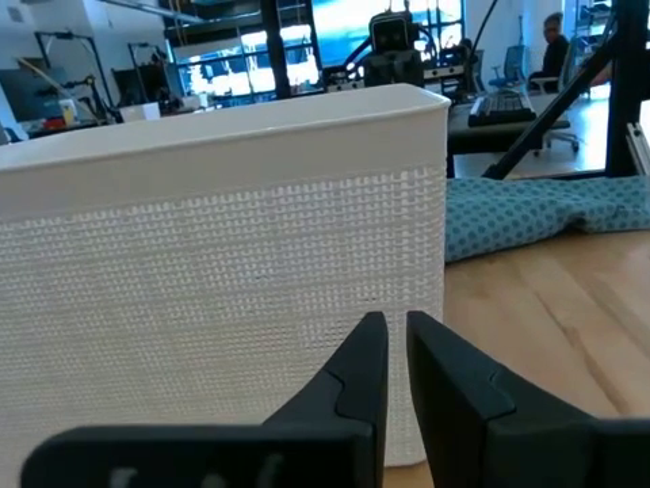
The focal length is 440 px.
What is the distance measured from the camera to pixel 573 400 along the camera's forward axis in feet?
0.971

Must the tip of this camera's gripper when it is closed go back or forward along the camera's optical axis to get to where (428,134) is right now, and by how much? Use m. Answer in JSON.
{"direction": "forward", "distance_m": 0.074}

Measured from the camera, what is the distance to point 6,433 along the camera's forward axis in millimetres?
278

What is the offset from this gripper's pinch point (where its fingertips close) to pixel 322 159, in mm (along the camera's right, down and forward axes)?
(-17, -56, 79)

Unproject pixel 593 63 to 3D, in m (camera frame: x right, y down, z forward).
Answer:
(0.399, -0.268, 0.624)

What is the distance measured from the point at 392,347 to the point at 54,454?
0.671 ft

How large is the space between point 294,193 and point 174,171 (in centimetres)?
5.3

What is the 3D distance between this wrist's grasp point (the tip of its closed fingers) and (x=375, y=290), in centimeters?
10.6

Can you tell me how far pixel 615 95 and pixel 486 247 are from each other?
34.5cm

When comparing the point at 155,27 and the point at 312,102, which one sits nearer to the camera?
the point at 312,102

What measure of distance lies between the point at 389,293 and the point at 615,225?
0.460 m

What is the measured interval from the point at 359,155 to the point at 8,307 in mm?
197

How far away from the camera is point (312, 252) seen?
208 millimetres

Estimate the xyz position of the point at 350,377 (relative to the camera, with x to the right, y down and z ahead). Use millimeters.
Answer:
(4, 22, 71)

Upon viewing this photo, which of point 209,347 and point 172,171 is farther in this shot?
point 209,347

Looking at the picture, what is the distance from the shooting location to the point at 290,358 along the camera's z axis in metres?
0.236

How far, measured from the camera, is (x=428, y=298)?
0.217 meters

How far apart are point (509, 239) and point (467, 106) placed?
814mm

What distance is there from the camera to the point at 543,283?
44.7 cm

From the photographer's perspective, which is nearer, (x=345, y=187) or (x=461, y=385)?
(x=461, y=385)

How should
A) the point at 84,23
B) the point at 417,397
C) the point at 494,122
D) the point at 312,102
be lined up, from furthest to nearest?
1. the point at 84,23
2. the point at 494,122
3. the point at 312,102
4. the point at 417,397

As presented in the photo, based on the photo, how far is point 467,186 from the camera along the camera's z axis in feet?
1.990

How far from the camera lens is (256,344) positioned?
0.768ft

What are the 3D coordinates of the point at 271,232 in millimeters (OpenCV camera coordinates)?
(-24, -5, 204)

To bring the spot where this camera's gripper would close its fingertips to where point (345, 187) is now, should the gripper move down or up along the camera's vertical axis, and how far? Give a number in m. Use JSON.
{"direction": "up", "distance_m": 0.045}

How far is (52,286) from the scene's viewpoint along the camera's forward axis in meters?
0.226

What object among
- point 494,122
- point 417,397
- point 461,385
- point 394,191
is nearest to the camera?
point 461,385
